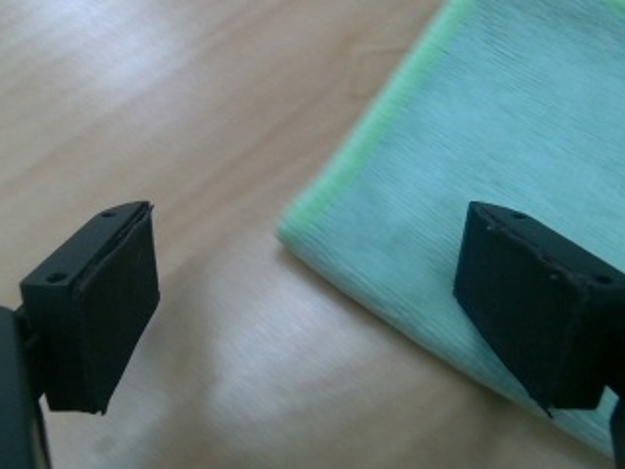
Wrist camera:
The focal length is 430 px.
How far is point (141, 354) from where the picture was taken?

Roughly 10.3 centimetres from the viewpoint.

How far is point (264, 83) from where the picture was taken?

Roughly 14.2 centimetres from the viewpoint.

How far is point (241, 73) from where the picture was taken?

Roughly 14.4 centimetres from the viewpoint.

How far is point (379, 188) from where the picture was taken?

Roughly 10.6 centimetres from the viewpoint.

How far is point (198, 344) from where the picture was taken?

Roughly 10.4 centimetres from the viewpoint.

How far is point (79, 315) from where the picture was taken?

Roughly 6.2 centimetres from the viewpoint.

